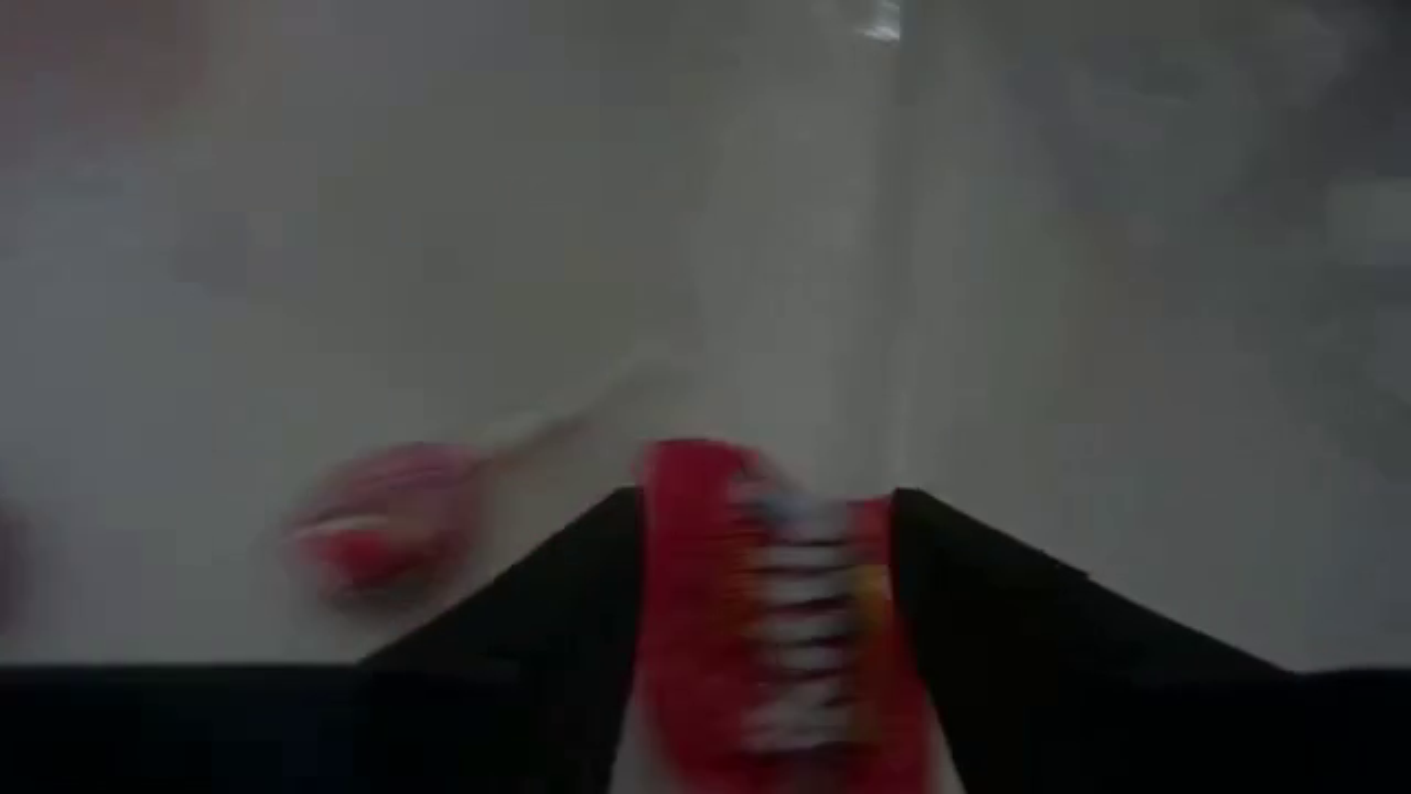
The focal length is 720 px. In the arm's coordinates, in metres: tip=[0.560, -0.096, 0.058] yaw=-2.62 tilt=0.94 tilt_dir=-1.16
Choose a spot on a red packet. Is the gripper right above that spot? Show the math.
Red packet: at (770, 618)
Going straight down, the gripper lands at: (758, 561)
Error right in the picture ≈ 0.002 m
Error up in the picture ≈ -0.009 m
Picture right, in the arm's axes = (cos(yaw), sin(yaw)) = (cos(-2.62), sin(-2.62)) = (-0.867, -0.498)
Picture up, in the arm's axes = (-sin(yaw), cos(yaw)) = (0.498, -0.867)
Move = error right × picture right + error up × picture up = 0.002 × (-0.867, -0.498) + (-0.009) × (0.498, -0.867) = (-0.006, 0.007) m
Goal = tip + move = (0.560, -0.096) + (-0.006, 0.007) = (0.554, -0.089) m
Length of the move = √((-0.006)² + 0.007²) = 0.009 m
Lined up (within 0.02 m)? 0.009 < 0.02, so yes
